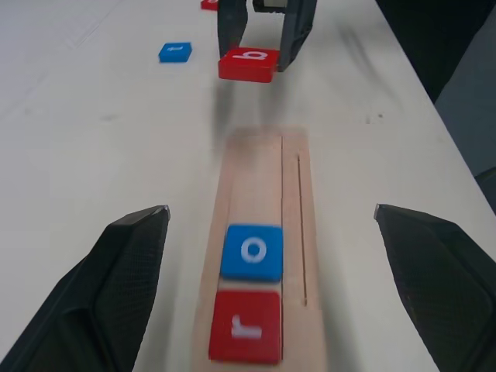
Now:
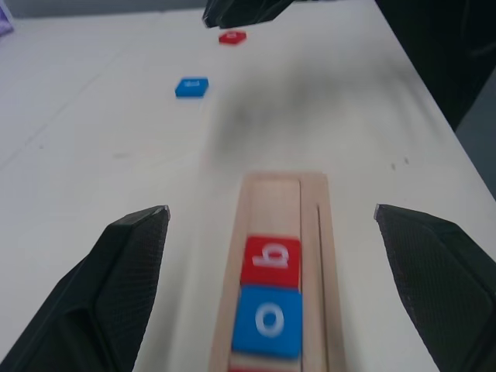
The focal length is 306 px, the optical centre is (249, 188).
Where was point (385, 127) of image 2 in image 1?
[362, 86]
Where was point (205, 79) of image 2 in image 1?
[188, 44]
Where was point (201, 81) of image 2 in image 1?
[185, 47]
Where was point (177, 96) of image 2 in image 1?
[161, 62]
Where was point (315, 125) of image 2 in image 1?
[295, 86]
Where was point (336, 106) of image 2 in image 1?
[316, 68]
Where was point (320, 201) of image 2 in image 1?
[299, 154]
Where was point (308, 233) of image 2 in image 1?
[287, 182]
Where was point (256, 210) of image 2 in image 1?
[240, 163]
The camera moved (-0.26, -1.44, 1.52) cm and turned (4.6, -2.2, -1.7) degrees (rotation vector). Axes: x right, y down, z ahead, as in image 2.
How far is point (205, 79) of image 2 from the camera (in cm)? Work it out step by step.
Same point in image 1: (188, 44)
Lens distortion: small
Corrected for the turn = (188, 44) rotated by (-4.6, 2.2, 1.7) degrees = (206, 72)
Shift in y = 72 - 79 = -7 px, too small to triangulate
Depth by eye ≈ 33.8 cm
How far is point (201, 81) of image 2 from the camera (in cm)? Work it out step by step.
Same point in image 1: (185, 47)
Lens distortion: small
Corrected for the turn = (185, 47) rotated by (-4.6, 2.2, 1.7) degrees = (203, 75)
Shift in y = 75 - 81 = -6 px, too small to triangulate
Depth by eye ≈ 33.4 cm
